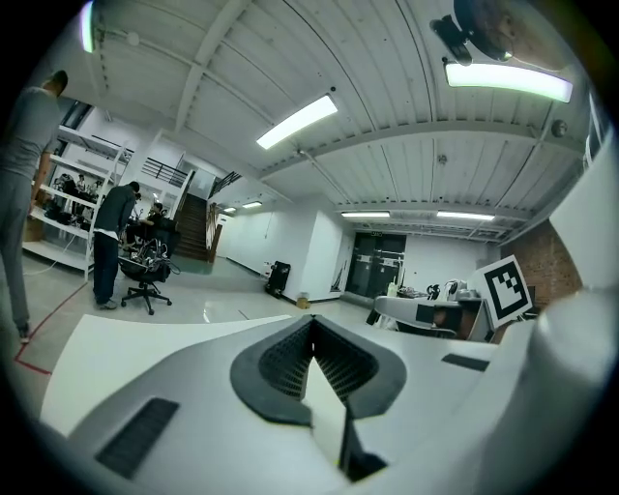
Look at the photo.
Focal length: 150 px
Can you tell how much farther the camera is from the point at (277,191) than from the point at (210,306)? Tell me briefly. Looks like 174 centimetres.
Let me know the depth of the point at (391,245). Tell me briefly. About 446 centimetres.
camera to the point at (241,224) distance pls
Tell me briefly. Estimated at 547 centimetres.
